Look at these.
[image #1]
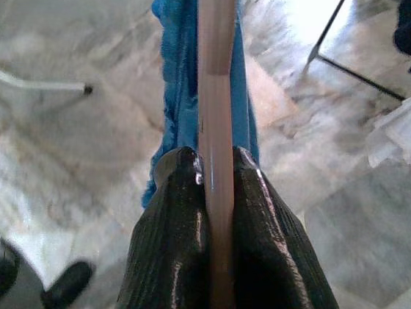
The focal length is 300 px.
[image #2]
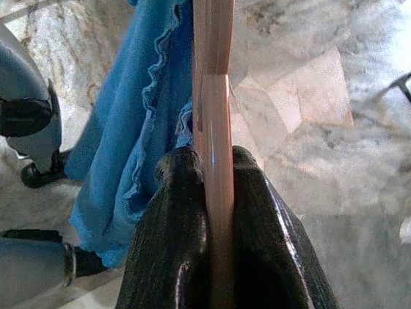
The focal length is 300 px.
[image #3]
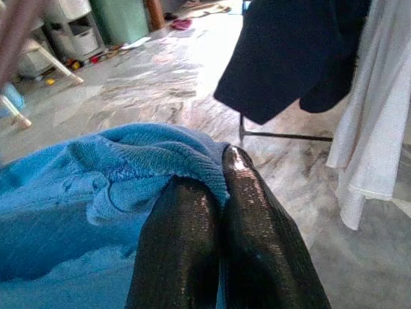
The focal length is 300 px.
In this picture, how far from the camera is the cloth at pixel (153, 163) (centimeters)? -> 7.8 centimeters
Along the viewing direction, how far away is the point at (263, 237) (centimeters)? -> 5.9 centimeters
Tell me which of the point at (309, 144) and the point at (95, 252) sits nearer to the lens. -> the point at (95, 252)
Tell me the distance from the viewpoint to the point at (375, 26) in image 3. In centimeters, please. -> 56.9 centimeters
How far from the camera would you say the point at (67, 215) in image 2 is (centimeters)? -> 72.7 centimeters
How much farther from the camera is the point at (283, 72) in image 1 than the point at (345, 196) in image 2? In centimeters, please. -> 23.1 centimeters
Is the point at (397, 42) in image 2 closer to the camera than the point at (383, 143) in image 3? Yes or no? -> no
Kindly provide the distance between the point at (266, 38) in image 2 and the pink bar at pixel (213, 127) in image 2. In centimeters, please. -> 109.7 centimeters
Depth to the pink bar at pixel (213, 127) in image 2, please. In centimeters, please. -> 6.7 centimeters
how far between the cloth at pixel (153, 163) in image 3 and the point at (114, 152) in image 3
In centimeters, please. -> 1.8 centimeters
